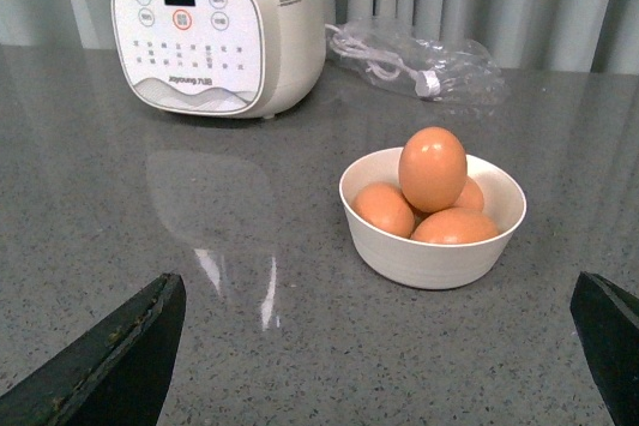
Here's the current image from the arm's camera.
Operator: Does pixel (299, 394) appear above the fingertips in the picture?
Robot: No.
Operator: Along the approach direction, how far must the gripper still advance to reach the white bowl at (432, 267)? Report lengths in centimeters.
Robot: Close to 13.6 centimeters.
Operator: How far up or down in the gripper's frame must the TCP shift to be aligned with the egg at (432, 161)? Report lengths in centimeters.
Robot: The TCP, moving up or down in the gripper frame to center on the egg at (432, 161), needs to go 6.5 centimeters down.
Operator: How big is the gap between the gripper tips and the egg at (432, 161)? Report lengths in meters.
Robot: The egg at (432, 161) is 0.199 meters away.
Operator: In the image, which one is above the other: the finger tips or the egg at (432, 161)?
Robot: In the image, the egg at (432, 161) is above the finger tips.
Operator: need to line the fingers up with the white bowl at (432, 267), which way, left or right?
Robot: My answer: right.
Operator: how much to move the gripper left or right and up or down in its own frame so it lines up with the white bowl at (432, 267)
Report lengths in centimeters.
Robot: It's 5.0 centimeters to the right and 11.0 centimeters down.
